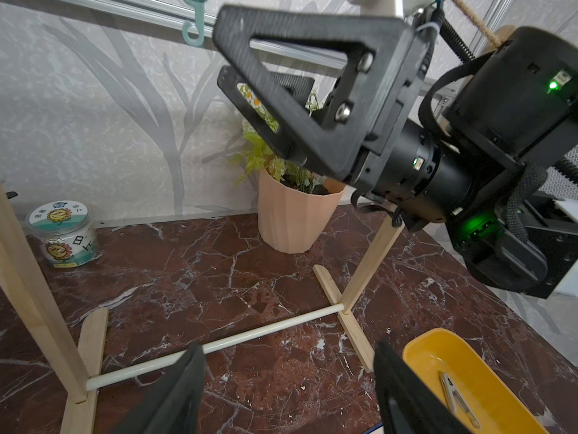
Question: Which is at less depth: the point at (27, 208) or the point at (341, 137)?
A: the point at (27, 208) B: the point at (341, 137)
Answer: B: the point at (341, 137)

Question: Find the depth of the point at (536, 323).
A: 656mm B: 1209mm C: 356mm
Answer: A: 656mm

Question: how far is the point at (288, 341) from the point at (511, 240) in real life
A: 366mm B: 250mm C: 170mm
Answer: A: 366mm

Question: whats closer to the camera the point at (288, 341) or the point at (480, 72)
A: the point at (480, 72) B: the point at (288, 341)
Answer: A: the point at (480, 72)

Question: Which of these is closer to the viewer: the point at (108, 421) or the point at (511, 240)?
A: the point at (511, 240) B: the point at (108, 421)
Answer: A: the point at (511, 240)

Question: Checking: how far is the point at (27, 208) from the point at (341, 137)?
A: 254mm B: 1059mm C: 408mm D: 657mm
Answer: D: 657mm

